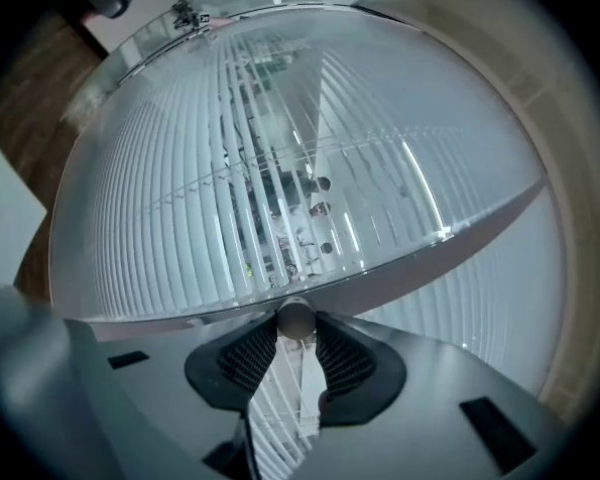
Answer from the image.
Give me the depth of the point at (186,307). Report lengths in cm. 12.5 cm
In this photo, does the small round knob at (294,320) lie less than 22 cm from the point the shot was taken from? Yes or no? Yes
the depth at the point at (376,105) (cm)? 16.8 cm
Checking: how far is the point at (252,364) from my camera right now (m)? 0.074 m
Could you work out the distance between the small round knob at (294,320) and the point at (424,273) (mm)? 122 mm
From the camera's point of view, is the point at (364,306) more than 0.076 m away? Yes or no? Yes
